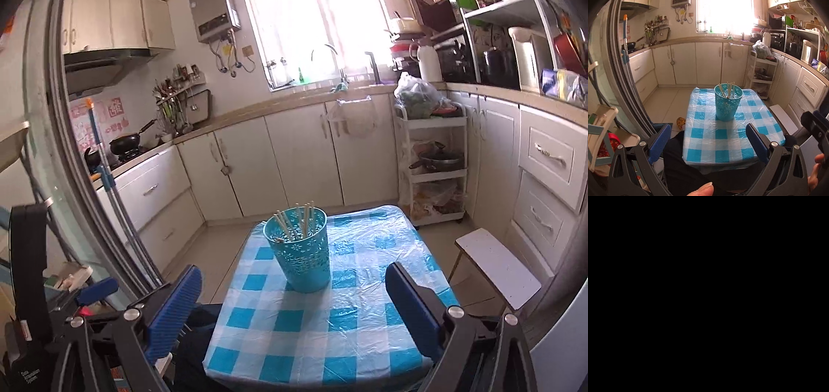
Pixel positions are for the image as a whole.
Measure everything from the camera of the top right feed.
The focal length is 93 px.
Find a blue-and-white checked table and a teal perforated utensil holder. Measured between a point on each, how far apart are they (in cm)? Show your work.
Blue-and-white checked table: pixel (723, 142), depth ≈ 36.8 cm
Teal perforated utensil holder: pixel (728, 104), depth ≈ 38.2 cm
Offset in the image plane ≈ 16.6 cm
Depth offset = 38.2 - 36.8 = 1.4 cm
Distance = √(offset in the image plane² + depth offset²) = √(16.6² + 1.4²) = 16.7 cm
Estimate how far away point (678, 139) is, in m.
0.44
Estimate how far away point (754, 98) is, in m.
0.61
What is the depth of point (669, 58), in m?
1.22
